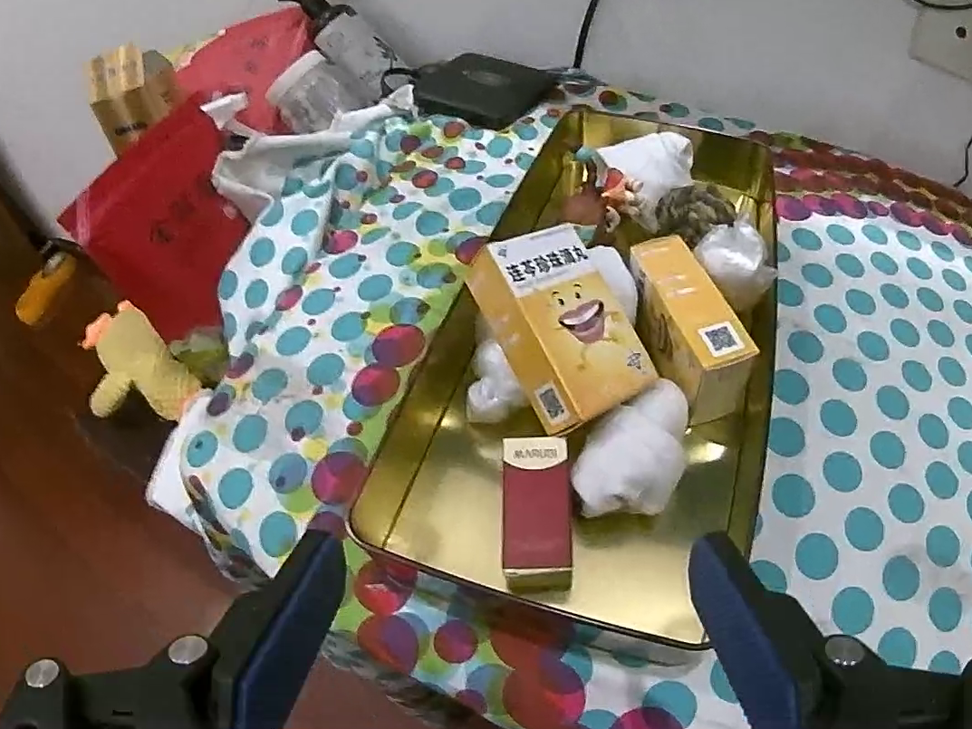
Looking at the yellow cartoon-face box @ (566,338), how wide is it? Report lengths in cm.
about 5.7 centimeters

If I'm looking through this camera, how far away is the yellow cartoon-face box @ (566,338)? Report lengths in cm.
about 23.4 centimeters

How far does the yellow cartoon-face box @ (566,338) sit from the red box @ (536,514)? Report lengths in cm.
about 7.5 centimeters

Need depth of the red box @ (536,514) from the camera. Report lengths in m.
about 0.226 meters

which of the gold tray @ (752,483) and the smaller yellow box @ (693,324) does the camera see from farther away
the smaller yellow box

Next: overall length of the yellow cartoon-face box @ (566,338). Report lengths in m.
about 0.085 meters

